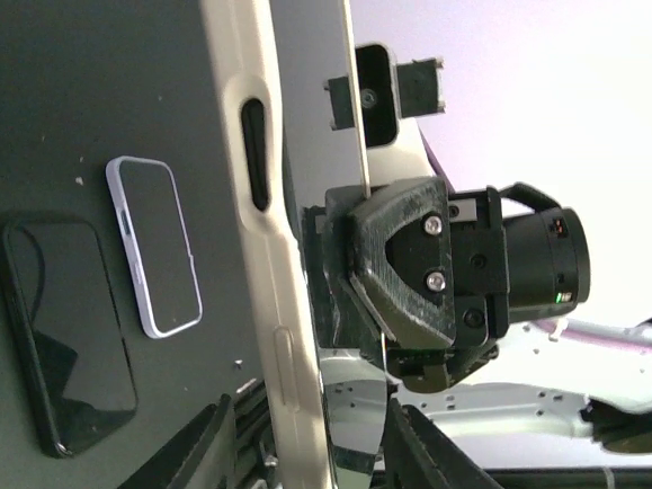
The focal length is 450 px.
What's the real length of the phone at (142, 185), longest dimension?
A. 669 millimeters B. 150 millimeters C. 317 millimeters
B

